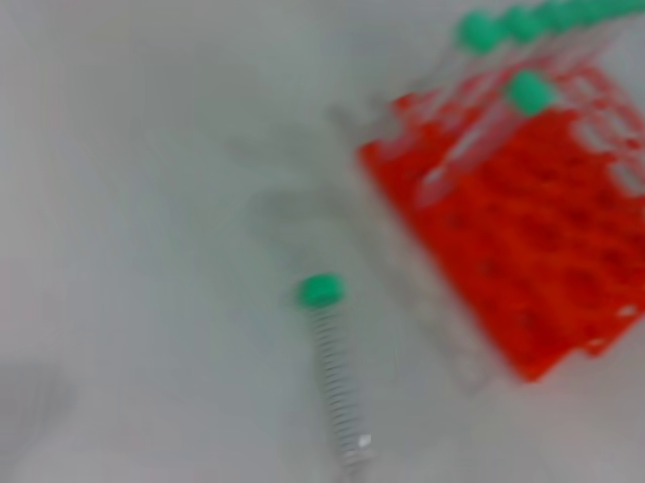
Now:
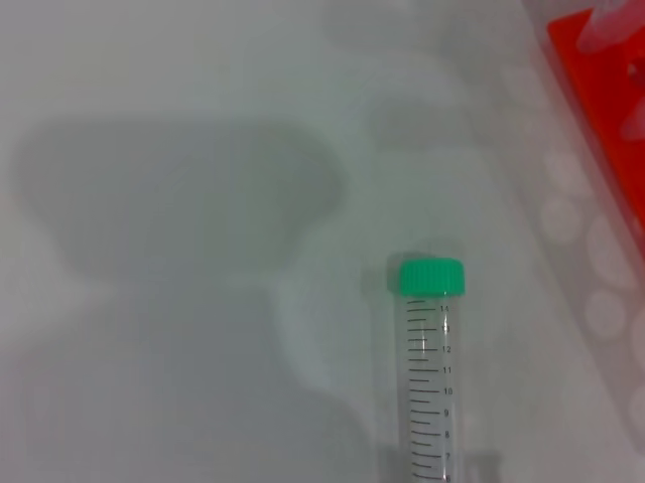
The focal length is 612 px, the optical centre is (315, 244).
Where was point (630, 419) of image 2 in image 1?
[457, 375]
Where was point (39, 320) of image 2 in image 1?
[67, 335]
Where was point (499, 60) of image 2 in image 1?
[342, 166]
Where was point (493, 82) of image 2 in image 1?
[341, 178]
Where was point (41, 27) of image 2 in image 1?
[50, 146]
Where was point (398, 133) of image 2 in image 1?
[290, 208]
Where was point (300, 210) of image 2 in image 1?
[236, 256]
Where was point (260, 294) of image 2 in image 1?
[217, 310]
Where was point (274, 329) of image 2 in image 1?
[230, 332]
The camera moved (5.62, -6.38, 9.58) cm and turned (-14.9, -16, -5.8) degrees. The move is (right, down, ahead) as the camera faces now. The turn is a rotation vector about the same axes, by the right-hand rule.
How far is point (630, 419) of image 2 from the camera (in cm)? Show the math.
Same point in image 1: (457, 375)
Lens distortion: small
Corrected for the turn = (457, 375) rotated by (14.9, 16, 5.8) degrees = (641, 242)
Parallax in y = 242 - 419 = -177 px
Pixels from centre = 242 - 244 = -2 px
Depth = (focal length * move down - pixels from centre * move ahead) / parallax = (612 * (-6.38) - (-2) * 9.58) / (-177) = (-3904.56 - (-19.16)) / (-177) = -3885.4 / (-177) = 22.0 cm
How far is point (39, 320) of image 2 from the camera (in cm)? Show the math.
Same point in image 1: (67, 335)
Lens distortion: small
Corrected for the turn = (67, 335) rotated by (14.9, 16, 5.8) degrees = (251, 158)
Parallax in x = 251 - 39 = 212 px
Pixels from centre = 251 - 315 = -64 px
Depth = (focal length * move right - pixels from centre * move ahead) / parallax = (612 * 5.62 - (-64) * 9.58) / 212 = (3439.44 - (-613.12)) / 212 = 4052.56 / 212 = 19.1 cm
